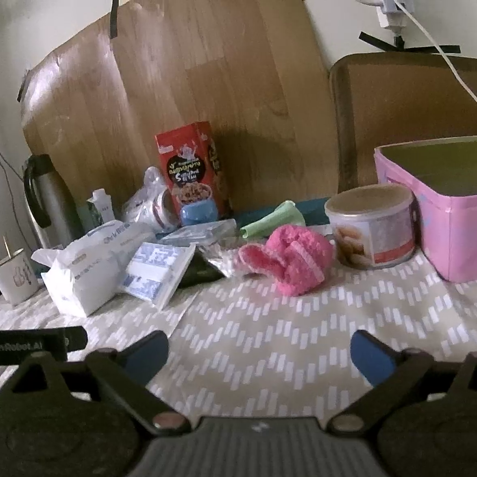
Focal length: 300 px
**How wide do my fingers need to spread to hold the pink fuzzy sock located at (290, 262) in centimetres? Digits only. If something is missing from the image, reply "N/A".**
5.9

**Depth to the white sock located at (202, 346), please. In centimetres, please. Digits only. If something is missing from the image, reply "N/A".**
N/A

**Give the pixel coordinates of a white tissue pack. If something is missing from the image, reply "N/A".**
(92, 268)

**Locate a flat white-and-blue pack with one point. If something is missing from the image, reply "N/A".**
(155, 273)

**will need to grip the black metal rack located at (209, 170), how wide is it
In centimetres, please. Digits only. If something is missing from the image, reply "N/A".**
N/A

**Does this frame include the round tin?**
yes

